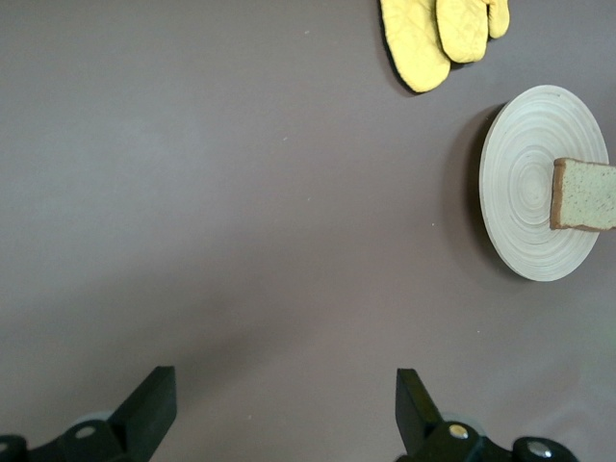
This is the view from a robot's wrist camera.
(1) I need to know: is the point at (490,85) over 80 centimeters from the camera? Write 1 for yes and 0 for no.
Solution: 0
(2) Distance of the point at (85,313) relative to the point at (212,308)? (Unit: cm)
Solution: 12.1 centimeters
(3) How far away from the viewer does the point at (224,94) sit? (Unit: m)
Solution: 0.402 meters
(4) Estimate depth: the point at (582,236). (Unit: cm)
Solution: 61.2 centimeters
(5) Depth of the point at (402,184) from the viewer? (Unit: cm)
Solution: 50.3 centimeters
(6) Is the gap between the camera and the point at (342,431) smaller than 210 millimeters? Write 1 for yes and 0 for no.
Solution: 0
